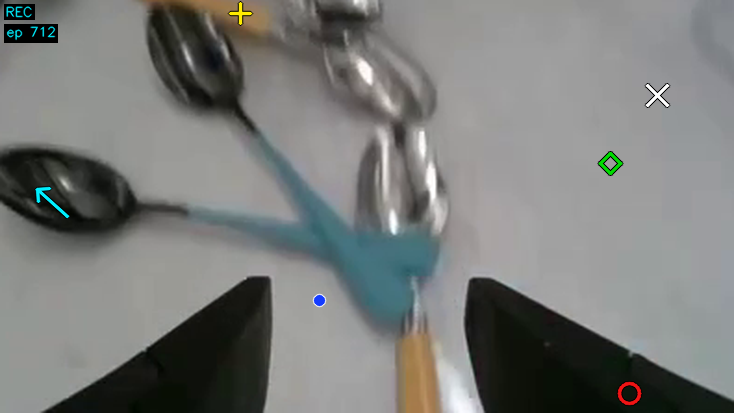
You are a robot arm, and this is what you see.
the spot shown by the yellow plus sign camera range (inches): 12.9
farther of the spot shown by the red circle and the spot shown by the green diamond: spot shown by the green diamond
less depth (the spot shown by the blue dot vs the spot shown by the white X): spot shown by the blue dot
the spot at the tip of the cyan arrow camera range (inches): 9.7
